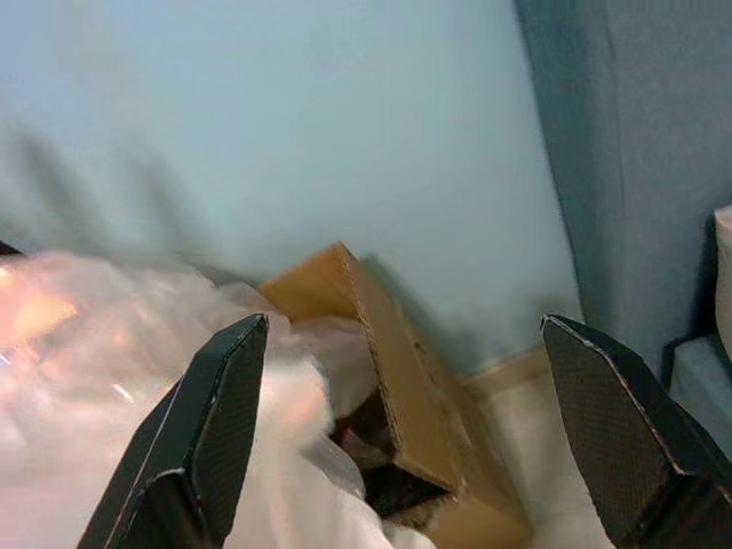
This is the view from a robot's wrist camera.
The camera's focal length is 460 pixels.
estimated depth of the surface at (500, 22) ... 331 mm.
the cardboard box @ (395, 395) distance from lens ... 331 mm.
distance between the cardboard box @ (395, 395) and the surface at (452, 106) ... 226 mm.
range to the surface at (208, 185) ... 380 mm.
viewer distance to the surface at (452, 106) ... 365 mm.
